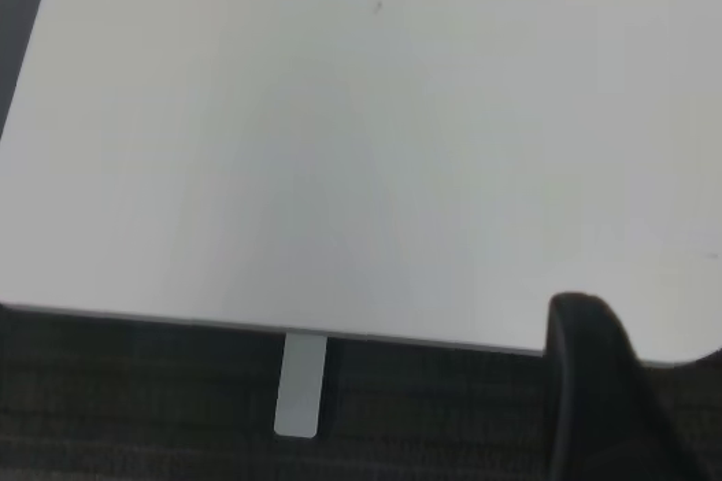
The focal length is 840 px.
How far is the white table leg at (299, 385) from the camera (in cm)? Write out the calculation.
Physical size ~ 5.7 cm
Endpoints: (280, 383), (321, 388)
Apparent size = sqrt((321 - 280)**2 + (388 - 383)**2) = 41 px
Distance = focal length * physical size / apparent size = 840 * 5.7 / 41 = 116.8 cm
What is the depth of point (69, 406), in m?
1.187
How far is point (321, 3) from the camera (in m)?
0.539
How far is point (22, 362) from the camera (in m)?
1.212
